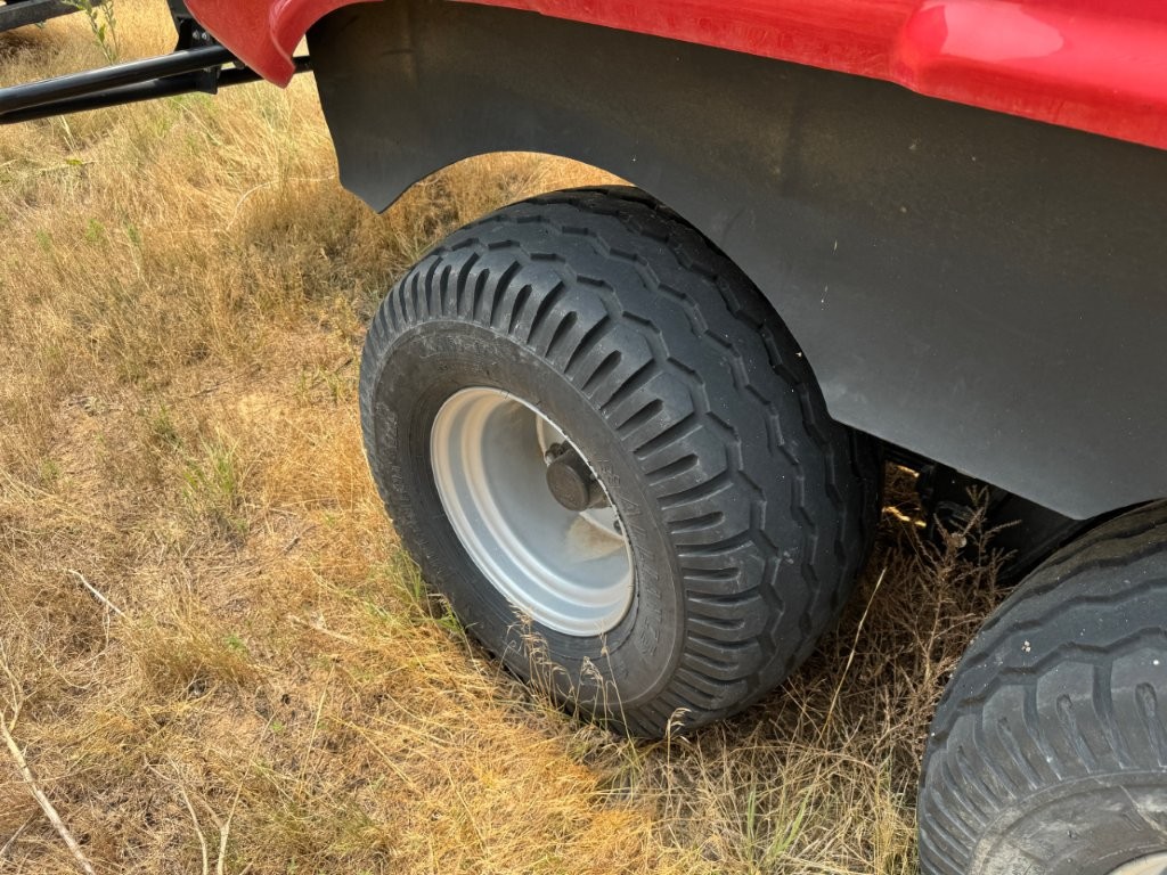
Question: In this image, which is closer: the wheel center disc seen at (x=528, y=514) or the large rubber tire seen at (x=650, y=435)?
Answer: the large rubber tire

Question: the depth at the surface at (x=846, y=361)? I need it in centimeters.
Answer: 174.8 cm

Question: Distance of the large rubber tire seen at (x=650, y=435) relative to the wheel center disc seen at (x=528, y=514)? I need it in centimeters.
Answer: 54.5 cm

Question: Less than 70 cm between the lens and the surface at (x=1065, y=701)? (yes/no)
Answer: no

